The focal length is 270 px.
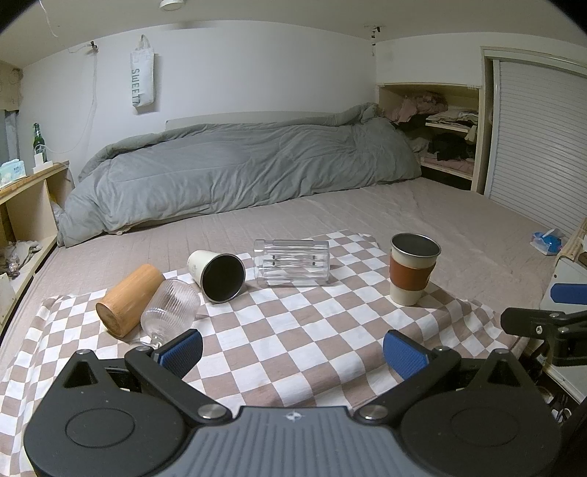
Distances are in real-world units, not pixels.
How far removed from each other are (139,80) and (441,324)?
1.465 m

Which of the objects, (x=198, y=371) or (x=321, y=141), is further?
(x=321, y=141)

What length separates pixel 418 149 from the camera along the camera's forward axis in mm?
1563

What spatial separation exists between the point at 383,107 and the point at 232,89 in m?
1.049

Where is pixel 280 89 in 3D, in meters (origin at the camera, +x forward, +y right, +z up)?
(1.341, -0.081, 1.020)

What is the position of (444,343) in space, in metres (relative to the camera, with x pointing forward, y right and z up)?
(0.404, 0.254, -0.130)

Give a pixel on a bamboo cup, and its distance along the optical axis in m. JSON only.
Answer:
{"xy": [126, 298], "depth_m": 0.366}

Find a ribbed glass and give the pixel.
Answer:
[171,312]

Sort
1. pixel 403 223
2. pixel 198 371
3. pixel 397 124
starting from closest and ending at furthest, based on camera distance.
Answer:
pixel 198 371 → pixel 403 223 → pixel 397 124

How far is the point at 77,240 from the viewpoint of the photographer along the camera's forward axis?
2.647 ft

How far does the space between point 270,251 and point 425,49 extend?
1.647m

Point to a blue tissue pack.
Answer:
(547, 241)

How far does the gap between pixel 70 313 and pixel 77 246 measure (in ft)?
1.948

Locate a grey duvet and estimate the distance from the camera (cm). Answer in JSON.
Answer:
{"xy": [238, 175], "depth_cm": 110.0}

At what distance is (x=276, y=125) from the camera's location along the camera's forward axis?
1347mm

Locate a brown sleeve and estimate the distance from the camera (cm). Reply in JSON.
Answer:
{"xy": [412, 273], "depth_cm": 39.4}

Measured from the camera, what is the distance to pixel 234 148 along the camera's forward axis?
116.2 centimetres

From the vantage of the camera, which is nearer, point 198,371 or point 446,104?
point 198,371

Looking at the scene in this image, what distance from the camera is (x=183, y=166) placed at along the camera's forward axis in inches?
40.52

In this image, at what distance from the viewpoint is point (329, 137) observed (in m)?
1.382

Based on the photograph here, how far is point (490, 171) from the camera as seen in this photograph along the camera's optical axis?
113.1cm

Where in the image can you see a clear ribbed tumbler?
(291, 262)

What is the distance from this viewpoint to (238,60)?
3.797 feet
